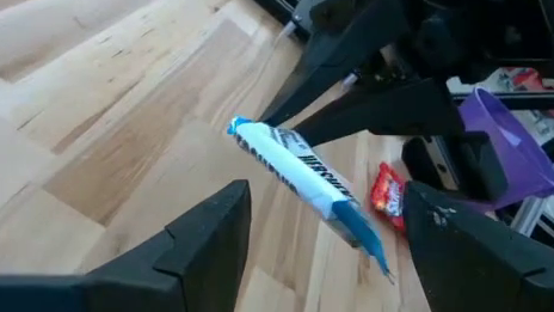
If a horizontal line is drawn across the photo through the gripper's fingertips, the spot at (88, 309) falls below it.
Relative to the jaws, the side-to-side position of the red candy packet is 8 centimetres right.
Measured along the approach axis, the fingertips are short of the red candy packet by 26 centimetres.
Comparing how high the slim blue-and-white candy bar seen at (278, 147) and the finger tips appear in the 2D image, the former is higher.
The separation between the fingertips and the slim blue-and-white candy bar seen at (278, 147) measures 2 centimetres.
